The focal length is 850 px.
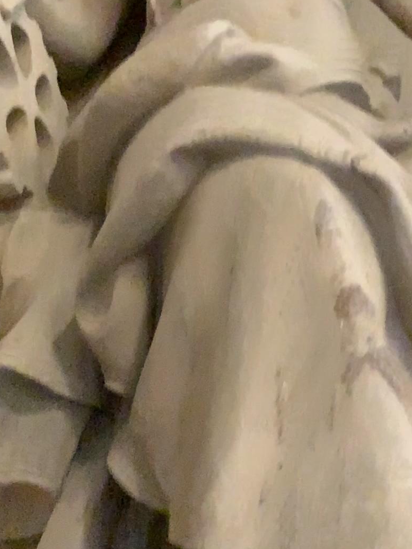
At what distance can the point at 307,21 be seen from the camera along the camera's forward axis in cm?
203

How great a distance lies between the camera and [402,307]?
1.21m

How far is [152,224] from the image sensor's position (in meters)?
1.31

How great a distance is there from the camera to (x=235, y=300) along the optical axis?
1.11 meters

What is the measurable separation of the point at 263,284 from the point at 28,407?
24.7 inches

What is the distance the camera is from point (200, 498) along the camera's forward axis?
1.05 meters

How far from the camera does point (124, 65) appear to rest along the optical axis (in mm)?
1558

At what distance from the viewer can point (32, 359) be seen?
59.9 inches

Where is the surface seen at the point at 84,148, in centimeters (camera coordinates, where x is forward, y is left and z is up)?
(166, 24, 24)

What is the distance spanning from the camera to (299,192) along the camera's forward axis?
1124 millimetres

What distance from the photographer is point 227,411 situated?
1.05 metres

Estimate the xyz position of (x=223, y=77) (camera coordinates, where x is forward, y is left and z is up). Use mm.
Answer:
(1550, -32, 362)

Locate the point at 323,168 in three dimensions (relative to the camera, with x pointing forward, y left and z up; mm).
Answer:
(1158, -161, 145)

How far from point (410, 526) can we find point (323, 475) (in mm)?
112
